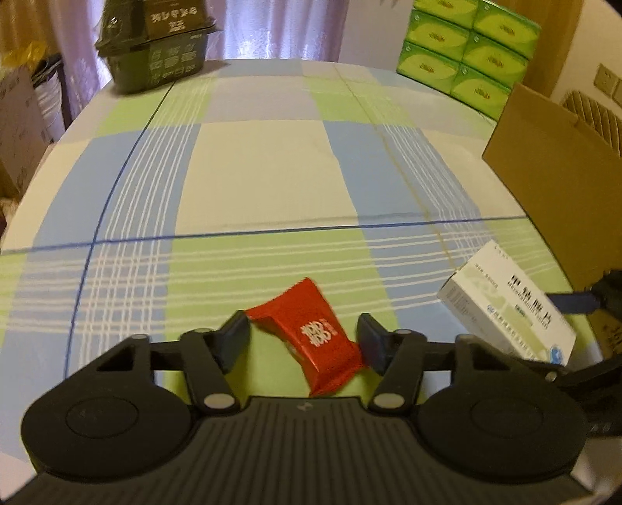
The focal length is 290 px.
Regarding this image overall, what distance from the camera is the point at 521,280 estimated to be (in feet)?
0.59

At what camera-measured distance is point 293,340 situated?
13.7 cm

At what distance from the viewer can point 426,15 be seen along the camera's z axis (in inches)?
15.98

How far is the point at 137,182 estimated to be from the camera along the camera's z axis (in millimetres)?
230

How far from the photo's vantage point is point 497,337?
0.16m

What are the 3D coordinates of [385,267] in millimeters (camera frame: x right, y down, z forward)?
(58, 14, 205)

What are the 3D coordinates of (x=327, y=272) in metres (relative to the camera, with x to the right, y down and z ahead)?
(0.015, 0.016, 0.197)

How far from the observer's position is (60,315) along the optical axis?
144mm

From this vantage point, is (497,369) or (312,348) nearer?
(497,369)

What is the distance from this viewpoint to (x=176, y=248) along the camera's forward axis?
0.19m

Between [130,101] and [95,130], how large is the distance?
3.30 inches

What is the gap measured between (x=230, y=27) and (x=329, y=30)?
1.505 feet

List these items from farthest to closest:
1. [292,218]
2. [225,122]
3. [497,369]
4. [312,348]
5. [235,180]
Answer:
[225,122], [235,180], [292,218], [312,348], [497,369]

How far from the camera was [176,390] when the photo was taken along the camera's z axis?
0.429 ft

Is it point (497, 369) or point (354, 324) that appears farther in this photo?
point (354, 324)

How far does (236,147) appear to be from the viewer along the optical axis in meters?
0.28

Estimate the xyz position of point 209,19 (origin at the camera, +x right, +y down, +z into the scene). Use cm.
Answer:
(-15.3, -36.6, 33.9)

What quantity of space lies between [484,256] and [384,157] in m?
0.15

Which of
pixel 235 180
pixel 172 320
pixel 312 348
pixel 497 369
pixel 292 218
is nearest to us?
pixel 497 369

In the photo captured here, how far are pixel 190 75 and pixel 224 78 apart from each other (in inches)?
2.56

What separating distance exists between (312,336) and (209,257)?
0.309 feet

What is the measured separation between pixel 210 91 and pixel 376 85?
0.946ft

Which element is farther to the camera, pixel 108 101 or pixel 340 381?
pixel 108 101
